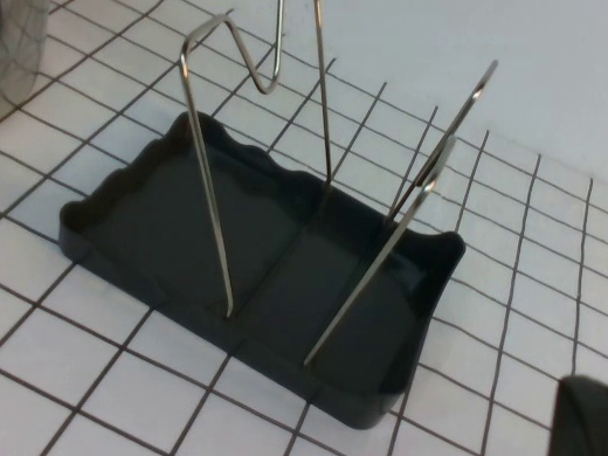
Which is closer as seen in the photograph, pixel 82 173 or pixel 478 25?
pixel 82 173

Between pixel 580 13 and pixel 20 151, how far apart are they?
404mm

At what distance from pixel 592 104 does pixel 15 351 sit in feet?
1.515

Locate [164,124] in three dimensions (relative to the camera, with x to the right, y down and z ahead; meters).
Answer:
(-0.096, -0.071, 0.492)

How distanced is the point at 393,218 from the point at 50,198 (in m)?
0.207

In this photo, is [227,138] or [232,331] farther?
[227,138]

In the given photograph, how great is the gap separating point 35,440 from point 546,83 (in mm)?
456

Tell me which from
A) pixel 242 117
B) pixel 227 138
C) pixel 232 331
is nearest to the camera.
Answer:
pixel 232 331

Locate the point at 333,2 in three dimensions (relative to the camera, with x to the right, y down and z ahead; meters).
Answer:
(0.025, -0.186, 0.590)

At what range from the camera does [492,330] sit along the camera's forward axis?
1.478 feet

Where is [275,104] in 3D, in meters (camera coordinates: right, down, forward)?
(-0.022, -0.095, 0.549)

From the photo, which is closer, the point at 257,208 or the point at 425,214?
the point at 257,208

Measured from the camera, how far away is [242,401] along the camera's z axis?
361 millimetres

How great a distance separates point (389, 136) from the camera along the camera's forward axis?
22.29 inches

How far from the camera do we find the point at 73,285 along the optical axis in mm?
378

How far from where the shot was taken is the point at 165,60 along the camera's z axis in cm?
54.3

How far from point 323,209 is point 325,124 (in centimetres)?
9.3

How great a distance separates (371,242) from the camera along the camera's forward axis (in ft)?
1.524

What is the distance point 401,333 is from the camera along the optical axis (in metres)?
0.424

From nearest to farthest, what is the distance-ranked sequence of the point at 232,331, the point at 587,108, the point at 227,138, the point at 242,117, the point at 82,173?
the point at 232,331 < the point at 82,173 < the point at 227,138 < the point at 242,117 < the point at 587,108

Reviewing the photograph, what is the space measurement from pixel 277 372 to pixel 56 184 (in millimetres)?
175

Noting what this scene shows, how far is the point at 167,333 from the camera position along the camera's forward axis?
375 millimetres

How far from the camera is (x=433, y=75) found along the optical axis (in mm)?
601
